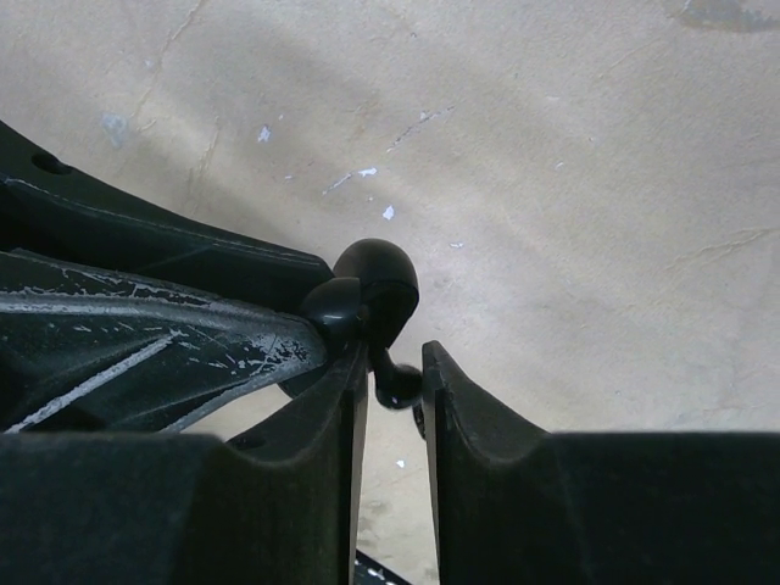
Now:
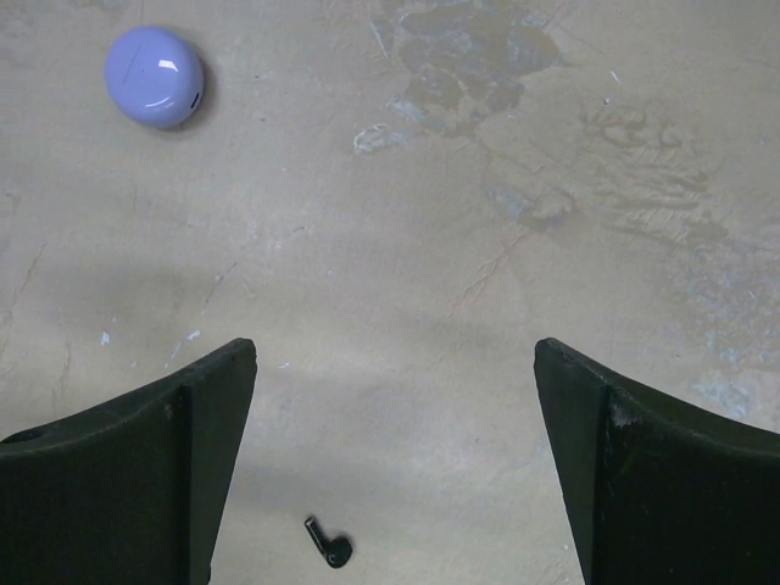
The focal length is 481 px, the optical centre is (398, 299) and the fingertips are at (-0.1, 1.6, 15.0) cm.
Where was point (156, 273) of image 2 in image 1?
[349, 80]
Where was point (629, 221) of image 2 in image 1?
out of view
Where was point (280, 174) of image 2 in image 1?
[565, 11]
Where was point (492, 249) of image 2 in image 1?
[768, 217]
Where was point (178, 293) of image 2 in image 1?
[367, 115]
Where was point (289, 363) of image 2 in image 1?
[463, 245]
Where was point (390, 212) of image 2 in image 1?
[675, 121]
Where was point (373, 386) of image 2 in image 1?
[542, 304]
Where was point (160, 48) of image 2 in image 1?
out of view
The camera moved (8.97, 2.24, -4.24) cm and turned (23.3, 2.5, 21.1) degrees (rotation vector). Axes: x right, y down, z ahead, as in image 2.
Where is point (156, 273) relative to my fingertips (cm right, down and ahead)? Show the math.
Match in image 1: (349, 80)
Lens distortion: small
Without the rotation = (349, 80) rotated by (-23.3, -2.5, -21.1) degrees = (297, 317)
Disparity in x = 297 - 156 = 141 px
Pixels from centre = 297 - 398 = -101 px
Depth = (focal length * move right - pixels from centre * move ahead) / disparity = (481 * 8.97 - (-101) * (-4.24)) / 141 = (4314.57 - 428.24) / 141 = 3886.33 / 141 = 27.6 cm
Right of the camera: about -14.1 cm
Down from the camera: about -1.5 cm
Offset = (right, down, depth) - fingertips = (-14.1, -1.5, 27.6) - (-0.1, 1.6, 15.0) = (-14.0, -3.1, 12.6) cm
Would the fingertips close on that exact spot? no
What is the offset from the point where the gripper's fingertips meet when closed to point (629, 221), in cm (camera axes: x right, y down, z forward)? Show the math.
Match in image 1: out of view, so can't triangulate
Depth by eye: about 25.1 cm
Right of the camera = (x - centre x) * depth / focal length = (629 - 398) * 25.1 / 481 = 12.1 cm
Down from the camera = (y - centre y) * depth / focal length = (221 - 299) * 25.1 / 481 = -4.1 cm
Offset = (right, down, depth) - fingertips = (12.1, -4.1, 25.1) - (-0.1, 1.6, 15.0) = (12.2, -5.7, 10.1) cm
Would the fingertips close on that exact spot? no
